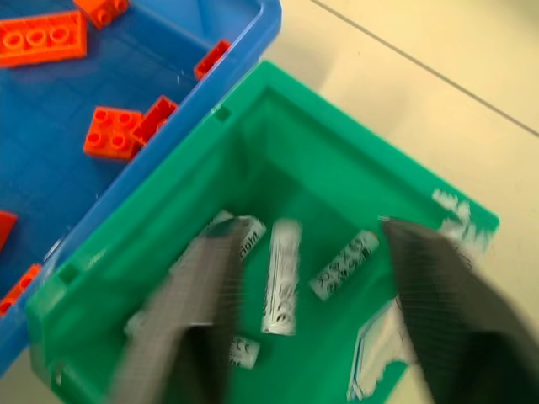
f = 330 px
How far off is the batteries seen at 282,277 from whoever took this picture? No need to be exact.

7 in

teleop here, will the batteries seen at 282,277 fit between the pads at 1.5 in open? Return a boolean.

true

